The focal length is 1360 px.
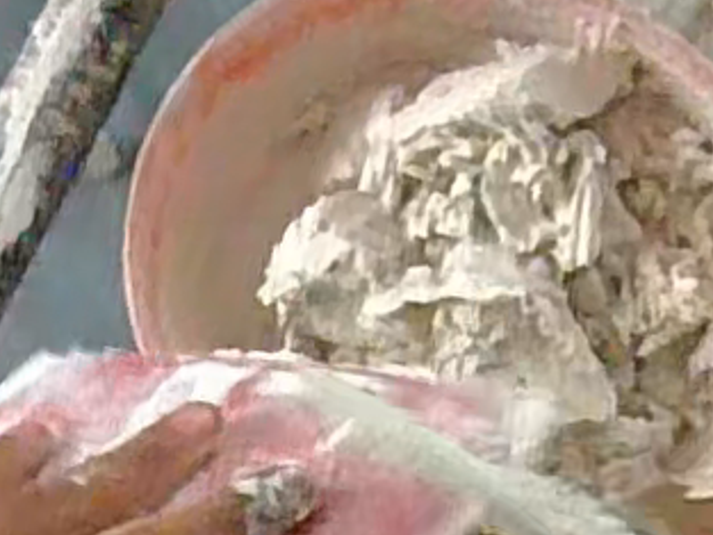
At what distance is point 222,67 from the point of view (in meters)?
0.45

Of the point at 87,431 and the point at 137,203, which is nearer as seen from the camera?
the point at 87,431

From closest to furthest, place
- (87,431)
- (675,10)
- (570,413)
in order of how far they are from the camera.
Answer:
(87,431)
(570,413)
(675,10)

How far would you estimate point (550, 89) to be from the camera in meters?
0.45

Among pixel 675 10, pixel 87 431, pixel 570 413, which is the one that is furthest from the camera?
pixel 675 10

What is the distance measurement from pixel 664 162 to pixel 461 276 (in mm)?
90

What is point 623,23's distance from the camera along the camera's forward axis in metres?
0.46

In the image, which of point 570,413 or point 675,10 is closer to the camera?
point 570,413

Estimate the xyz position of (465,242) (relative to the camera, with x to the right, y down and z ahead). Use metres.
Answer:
(0.036, -0.008, 0.449)

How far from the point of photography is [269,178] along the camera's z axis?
0.50m

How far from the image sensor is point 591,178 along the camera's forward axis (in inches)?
17.59

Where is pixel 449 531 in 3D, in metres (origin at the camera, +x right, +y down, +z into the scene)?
(0.020, 0.056, 0.288)

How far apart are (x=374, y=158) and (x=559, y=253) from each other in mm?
70

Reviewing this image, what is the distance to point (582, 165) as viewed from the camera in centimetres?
44.9

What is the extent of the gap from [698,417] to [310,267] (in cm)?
14.4

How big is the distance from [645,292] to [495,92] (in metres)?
0.09

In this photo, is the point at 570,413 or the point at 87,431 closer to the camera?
the point at 87,431

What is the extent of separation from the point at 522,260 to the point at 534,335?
2.5 centimetres

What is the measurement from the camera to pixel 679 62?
0.45 meters

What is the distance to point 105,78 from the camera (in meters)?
0.53

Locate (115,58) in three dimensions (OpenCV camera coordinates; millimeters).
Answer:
(-94, -82, 532)

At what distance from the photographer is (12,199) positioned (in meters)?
0.52

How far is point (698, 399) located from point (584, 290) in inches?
2.32
